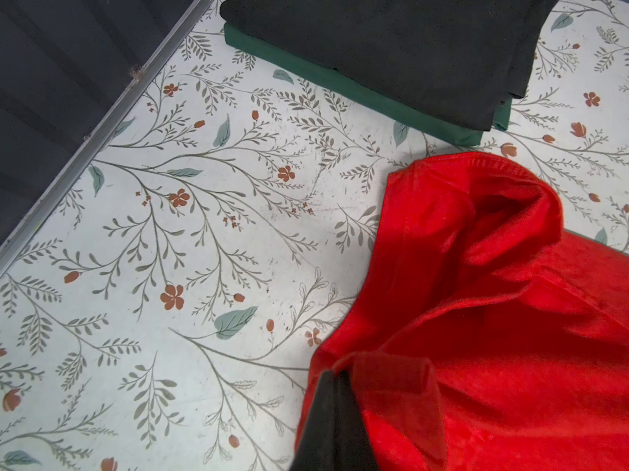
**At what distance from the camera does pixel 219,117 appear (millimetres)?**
Depth: 250 mm.

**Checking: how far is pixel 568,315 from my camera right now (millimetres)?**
Approximately 178 mm.

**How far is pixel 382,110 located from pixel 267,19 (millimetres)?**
The distance is about 124 mm.

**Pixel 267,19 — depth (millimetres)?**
Roughly 233 mm from the viewpoint.

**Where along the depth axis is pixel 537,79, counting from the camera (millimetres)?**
Around 248 mm.

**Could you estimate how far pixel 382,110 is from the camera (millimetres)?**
I'd say 236 mm.

